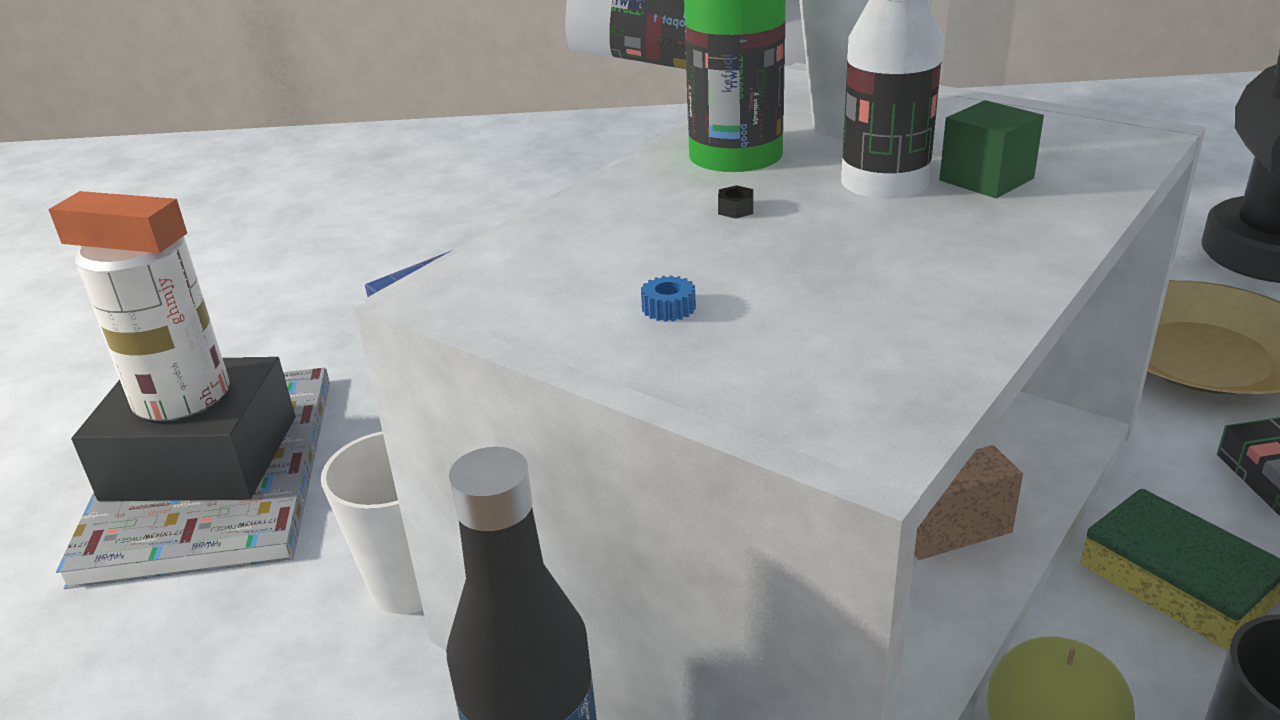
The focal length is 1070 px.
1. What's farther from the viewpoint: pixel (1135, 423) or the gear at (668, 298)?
pixel (1135, 423)
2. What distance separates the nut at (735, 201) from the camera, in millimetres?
576
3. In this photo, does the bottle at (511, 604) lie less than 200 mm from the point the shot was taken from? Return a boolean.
False
